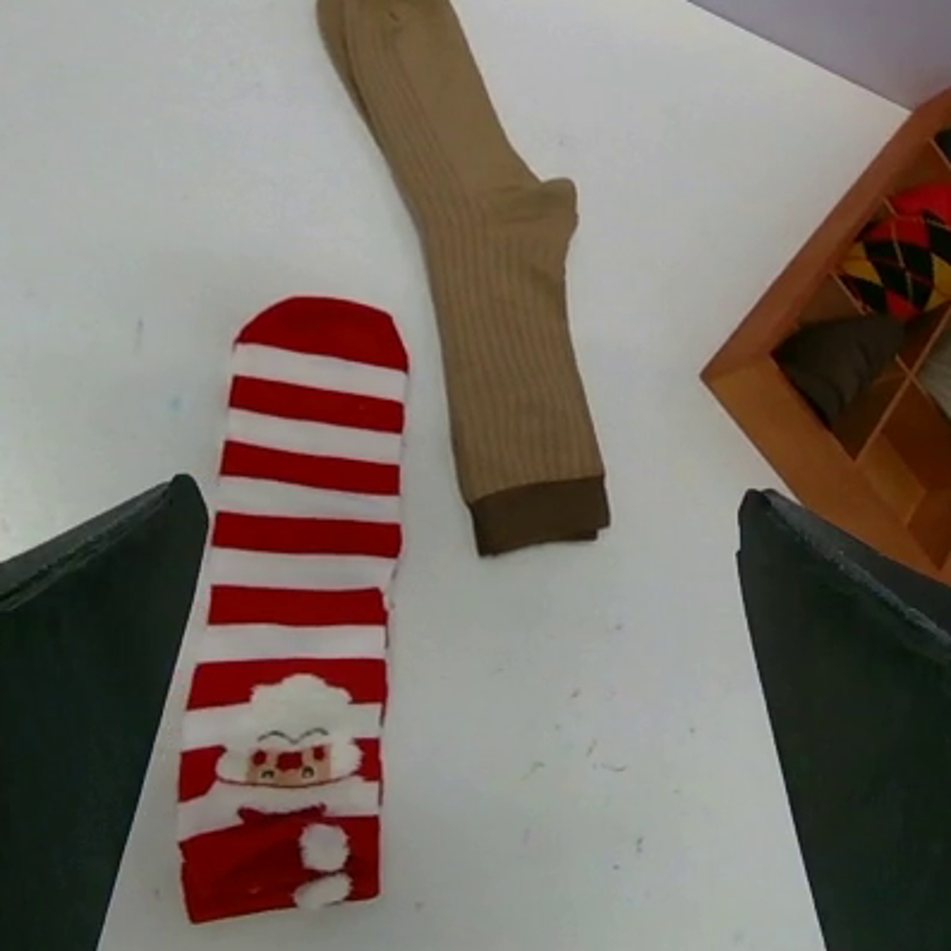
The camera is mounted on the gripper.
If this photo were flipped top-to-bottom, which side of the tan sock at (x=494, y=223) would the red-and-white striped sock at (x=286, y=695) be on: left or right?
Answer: left
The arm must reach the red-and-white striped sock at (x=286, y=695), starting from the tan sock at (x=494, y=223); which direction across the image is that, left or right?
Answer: left
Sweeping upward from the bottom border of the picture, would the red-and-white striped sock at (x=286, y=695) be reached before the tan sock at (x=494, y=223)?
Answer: yes
